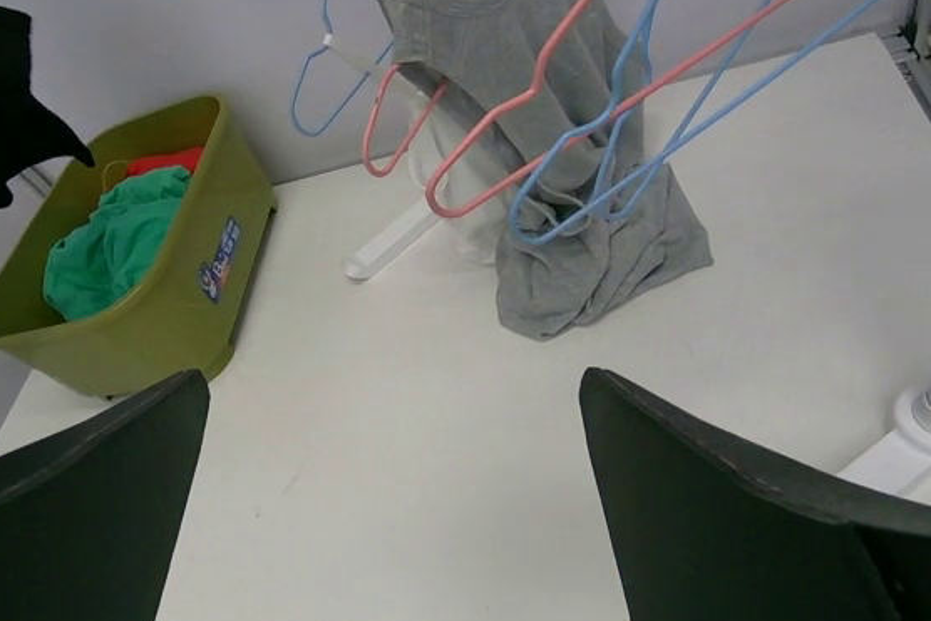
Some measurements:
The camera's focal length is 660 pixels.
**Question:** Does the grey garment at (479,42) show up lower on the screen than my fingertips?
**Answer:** no

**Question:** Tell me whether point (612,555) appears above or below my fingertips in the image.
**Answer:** below

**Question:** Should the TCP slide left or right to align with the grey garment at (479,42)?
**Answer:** right

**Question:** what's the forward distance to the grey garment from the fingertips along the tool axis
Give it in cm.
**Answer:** approx. 35.2 centimeters

